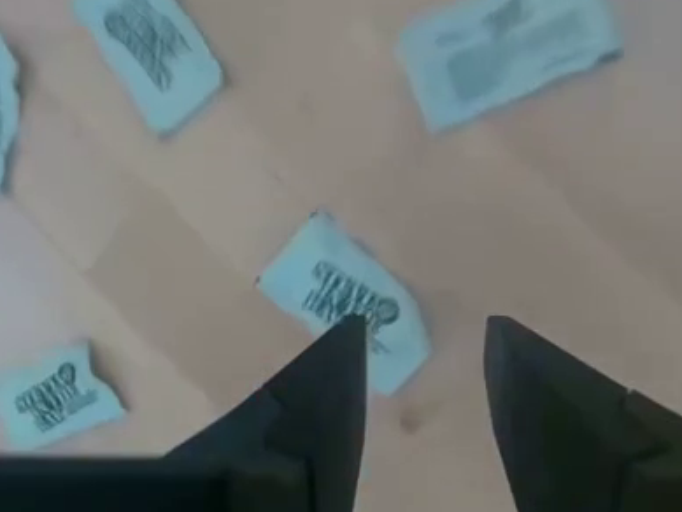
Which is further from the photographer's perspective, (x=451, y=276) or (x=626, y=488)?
(x=451, y=276)

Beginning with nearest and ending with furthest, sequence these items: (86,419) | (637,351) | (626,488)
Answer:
(626,488), (637,351), (86,419)

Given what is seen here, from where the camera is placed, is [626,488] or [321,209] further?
[321,209]

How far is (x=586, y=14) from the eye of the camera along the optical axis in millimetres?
159

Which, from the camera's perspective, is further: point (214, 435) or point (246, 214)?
point (246, 214)

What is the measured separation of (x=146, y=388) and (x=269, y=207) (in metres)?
0.088

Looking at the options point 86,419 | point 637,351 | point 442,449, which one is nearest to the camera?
point 637,351

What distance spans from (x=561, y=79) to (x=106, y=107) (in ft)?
0.510

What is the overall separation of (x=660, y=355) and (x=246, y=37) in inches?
6.53

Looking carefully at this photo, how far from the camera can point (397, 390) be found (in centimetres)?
19.5

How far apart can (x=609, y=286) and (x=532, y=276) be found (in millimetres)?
23

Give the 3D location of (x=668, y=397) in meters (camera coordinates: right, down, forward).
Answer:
(0.102, 0.044, 0.170)

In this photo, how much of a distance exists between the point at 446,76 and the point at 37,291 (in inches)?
6.91

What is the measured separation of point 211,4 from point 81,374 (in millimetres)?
148

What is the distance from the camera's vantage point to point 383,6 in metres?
0.174

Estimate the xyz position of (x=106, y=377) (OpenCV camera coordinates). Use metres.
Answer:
(-0.091, 0.047, 0.227)

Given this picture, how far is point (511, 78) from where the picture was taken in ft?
0.549

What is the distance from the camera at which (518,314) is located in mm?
179

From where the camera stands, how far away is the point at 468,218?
0.178m

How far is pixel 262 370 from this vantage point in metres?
0.207

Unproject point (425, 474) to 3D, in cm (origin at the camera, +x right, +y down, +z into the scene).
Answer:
(3.0, 7.6, 19.7)

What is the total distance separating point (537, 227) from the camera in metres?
0.173

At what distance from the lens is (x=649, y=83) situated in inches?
6.19
